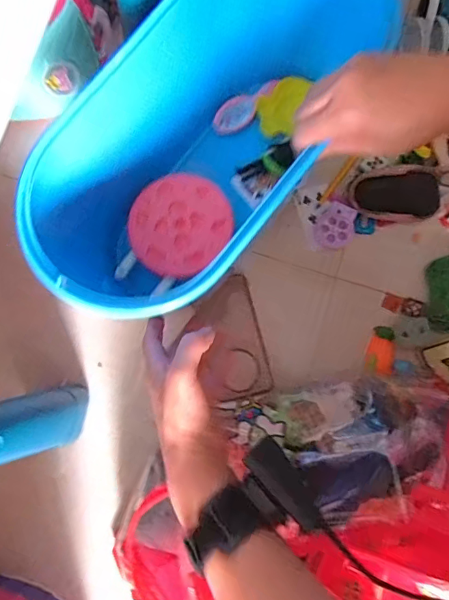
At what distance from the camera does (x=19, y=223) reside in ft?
1.213

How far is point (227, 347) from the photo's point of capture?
62.9cm

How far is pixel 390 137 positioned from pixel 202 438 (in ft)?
0.893

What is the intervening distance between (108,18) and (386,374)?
0.589m

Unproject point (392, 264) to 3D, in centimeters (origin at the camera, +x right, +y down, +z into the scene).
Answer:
(23.9, -5.1, 65.9)

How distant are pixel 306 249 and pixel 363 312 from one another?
119mm

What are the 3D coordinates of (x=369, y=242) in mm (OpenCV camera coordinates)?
(208, -84, 662)

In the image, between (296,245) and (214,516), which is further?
(296,245)

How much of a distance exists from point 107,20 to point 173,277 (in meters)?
0.365

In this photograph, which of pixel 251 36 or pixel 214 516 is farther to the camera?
pixel 251 36

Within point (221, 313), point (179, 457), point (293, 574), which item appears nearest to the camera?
point (293, 574)

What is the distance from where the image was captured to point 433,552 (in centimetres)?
41.5

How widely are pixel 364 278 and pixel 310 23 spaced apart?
13.17 inches

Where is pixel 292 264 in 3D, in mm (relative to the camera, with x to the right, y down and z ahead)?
(97, -52, 653)

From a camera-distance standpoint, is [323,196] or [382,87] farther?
[323,196]

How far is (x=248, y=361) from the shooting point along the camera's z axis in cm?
62.8

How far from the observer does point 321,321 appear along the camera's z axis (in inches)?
25.67

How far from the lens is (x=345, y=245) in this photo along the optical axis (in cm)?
64.0

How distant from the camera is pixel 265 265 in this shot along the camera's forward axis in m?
0.651

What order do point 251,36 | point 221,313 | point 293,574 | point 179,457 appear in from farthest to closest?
1. point 221,313
2. point 251,36
3. point 179,457
4. point 293,574

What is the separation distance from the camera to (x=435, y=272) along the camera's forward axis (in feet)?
2.112

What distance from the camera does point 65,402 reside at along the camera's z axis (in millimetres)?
530

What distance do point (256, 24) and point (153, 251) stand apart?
0.277 metres
